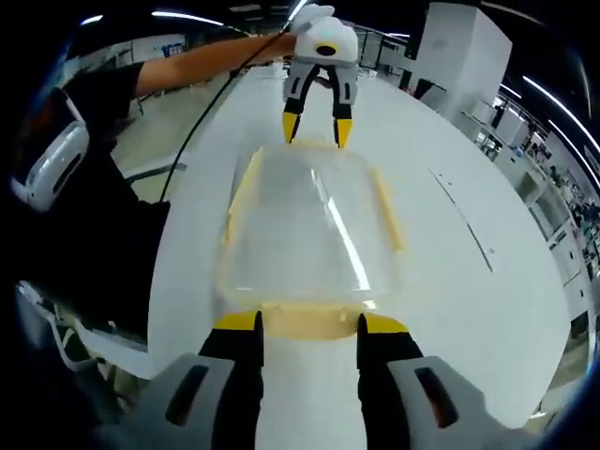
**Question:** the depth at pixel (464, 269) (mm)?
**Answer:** approx. 250mm

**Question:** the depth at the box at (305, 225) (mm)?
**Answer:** approx. 253mm

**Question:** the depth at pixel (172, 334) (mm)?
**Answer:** approx. 159mm

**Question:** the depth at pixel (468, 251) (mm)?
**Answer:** approx. 272mm

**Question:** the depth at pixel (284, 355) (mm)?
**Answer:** approx. 169mm

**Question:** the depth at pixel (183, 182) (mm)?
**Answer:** approx. 301mm

